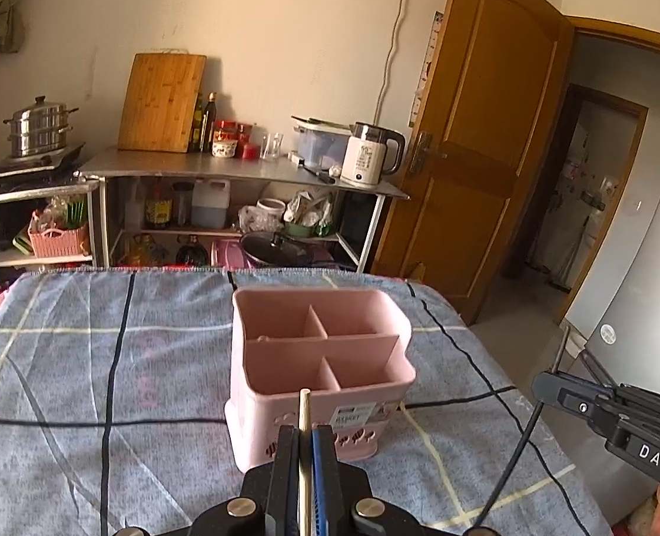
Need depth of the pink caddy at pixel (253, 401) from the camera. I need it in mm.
241
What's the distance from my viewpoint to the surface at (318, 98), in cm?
154.5
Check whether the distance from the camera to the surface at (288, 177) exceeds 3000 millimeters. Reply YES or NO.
NO.
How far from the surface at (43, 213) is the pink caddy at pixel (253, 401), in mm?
1269
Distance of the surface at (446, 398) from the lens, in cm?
43.6
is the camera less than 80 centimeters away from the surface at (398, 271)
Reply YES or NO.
NO.
